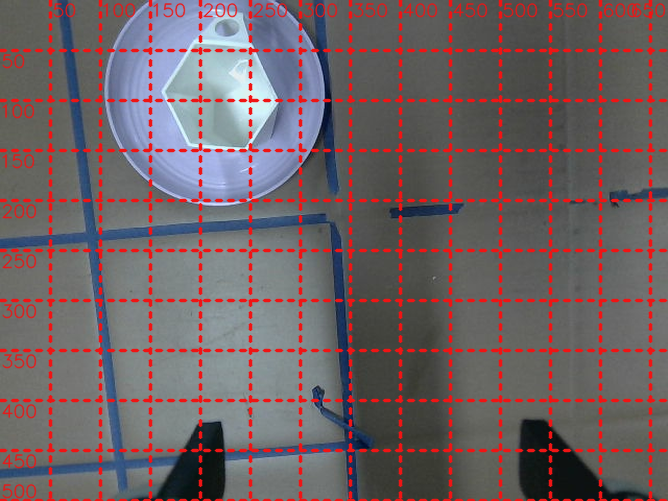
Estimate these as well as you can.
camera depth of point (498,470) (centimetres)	51.7
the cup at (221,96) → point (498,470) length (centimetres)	47.8
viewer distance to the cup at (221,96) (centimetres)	45.8
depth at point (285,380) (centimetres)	49.8
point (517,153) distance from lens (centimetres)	47.9
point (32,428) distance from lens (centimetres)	49.5
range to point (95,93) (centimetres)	46.0
